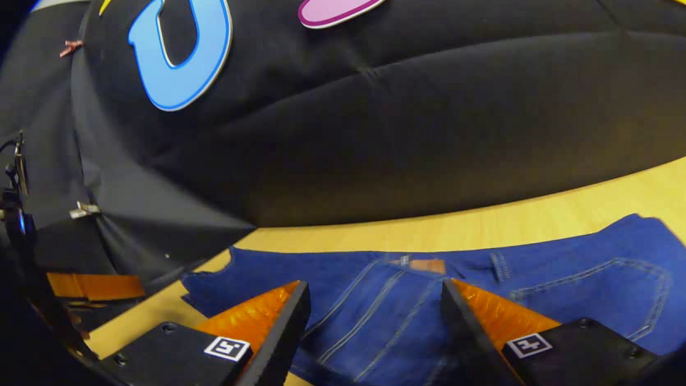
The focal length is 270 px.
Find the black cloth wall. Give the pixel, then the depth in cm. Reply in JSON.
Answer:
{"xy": [417, 112], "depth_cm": 29.3}

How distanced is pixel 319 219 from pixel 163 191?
53.1 cm

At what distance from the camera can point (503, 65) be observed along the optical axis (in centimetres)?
21.6

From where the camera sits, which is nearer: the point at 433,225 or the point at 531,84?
the point at 531,84

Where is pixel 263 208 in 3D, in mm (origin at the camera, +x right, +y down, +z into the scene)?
(-162, 37, 520)

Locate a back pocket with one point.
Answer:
[606, 285]

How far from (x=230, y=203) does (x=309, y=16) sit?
457 millimetres

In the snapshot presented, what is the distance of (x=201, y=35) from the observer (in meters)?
0.309

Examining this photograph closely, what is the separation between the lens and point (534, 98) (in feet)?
0.734

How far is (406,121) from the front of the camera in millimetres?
305

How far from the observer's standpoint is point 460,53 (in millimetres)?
228

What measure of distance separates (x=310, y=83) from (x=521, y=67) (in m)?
0.262

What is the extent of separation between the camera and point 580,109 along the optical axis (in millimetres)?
202

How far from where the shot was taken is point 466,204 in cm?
34.8

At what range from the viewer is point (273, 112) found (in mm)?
364

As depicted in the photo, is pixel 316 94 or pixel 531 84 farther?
pixel 316 94

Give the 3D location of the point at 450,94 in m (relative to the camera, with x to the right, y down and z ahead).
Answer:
(0.122, -0.127, 0.263)

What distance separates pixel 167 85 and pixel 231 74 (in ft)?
0.570
